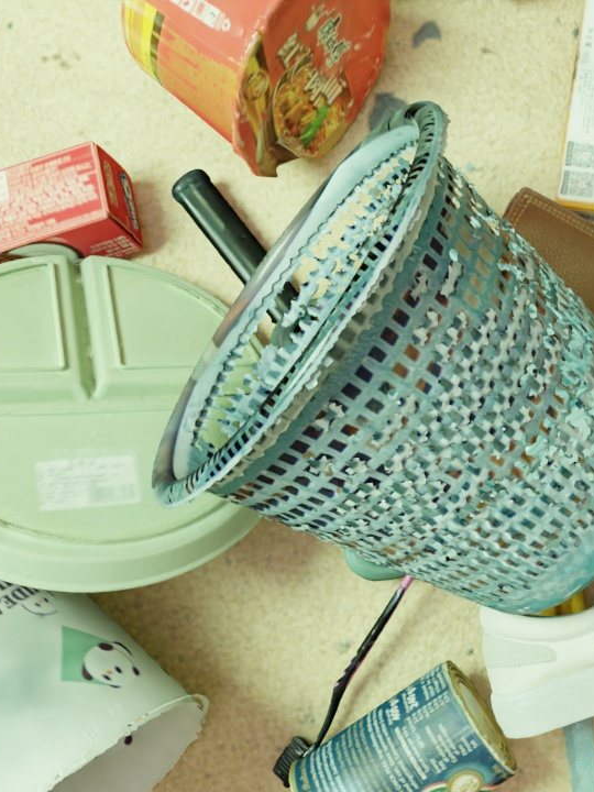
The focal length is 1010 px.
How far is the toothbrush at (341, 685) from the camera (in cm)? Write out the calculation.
Opposite edges: (412, 580), (277, 776)
Actual size parallel to the image plane ≈ 14.2 cm
Apparent size = sqrt((412 - 277)^2 + (776 - 580)^2) = 238 px
Distance from the camera = focal length * actual size / apparent size = 1010 * 14.2 / 238 = 60.3 cm
